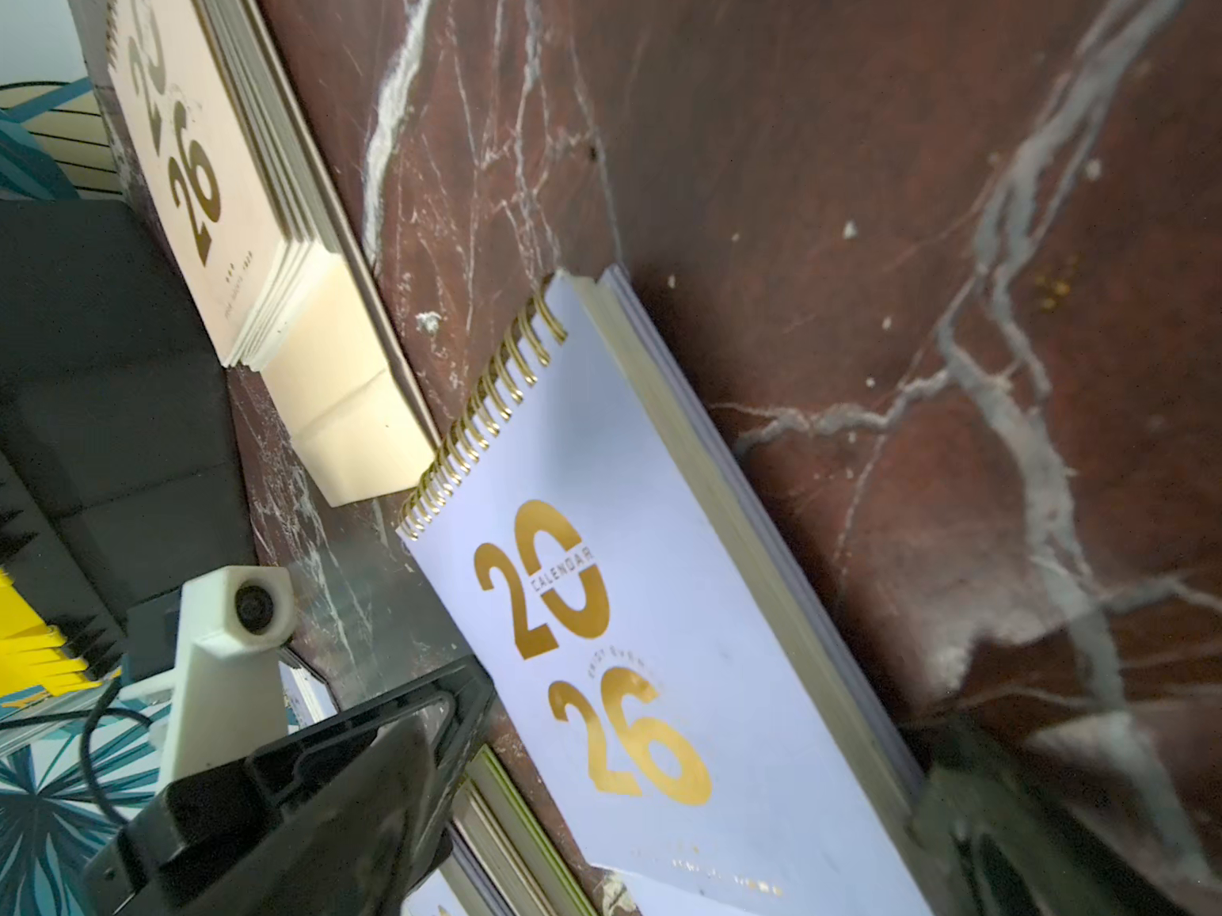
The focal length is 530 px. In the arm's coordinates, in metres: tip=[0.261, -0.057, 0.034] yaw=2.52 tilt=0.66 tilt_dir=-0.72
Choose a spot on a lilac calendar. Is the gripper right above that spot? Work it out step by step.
Lilac calendar: pixel (656, 629)
Where the gripper would land: (725, 693)
Error right in the picture ≈ -0.019 m
Error up in the picture ≈ 0.004 m
Picture right, in the arm's axes = (cos(yaw), sin(yaw)) = (cos(2.52), sin(2.52)) = (-0.813, 0.582)
Picture up, in the arm's axes = (-sin(yaw), cos(yaw)) = (-0.582, -0.813)
Move = error right × picture right + error up × picture up = -0.019 × (-0.813, 0.582) + 0.004 × (-0.582, -0.813) = (0.013, -0.014) m
Target = tip + move = (0.261, -0.057) + (0.013, -0.014) = (0.274, -0.071) m
Distance to move = √(0.013² + (-0.014)²) = 0.019 m
Lined up (within 0.02 m)? 0.019 < 0.02, so yes
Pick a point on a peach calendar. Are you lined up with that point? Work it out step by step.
Peach calendar: pixel (204, 178)
Where the gripper would land: (725, 693)
Error right in the picture ≈ -0.229 m
Error up in the picture ≈ 0.088 m
Picture right, in the arm's axes = (cos(yaw), sin(yaw)) = (cos(2.52), sin(2.52)) = (-0.813, 0.582)
Picture up, in the arm's axes = (-sin(yaw), cos(yaw)) = (-0.582, -0.813)
Move = error right × picture right + error up × picture up = -0.229 × (-0.813, 0.582) + 0.088 × (-0.582, -0.813) = (0.135, -0.205) m
Target = tip + move = (0.261, -0.057) + (0.135, -0.205) = (0.396, -0.262) m
Distance to move = √(0.135² + (-0.205)²) = 0.245 m
Lined up (within 0.02 m)? 0.245 ≥ 0.02, so no
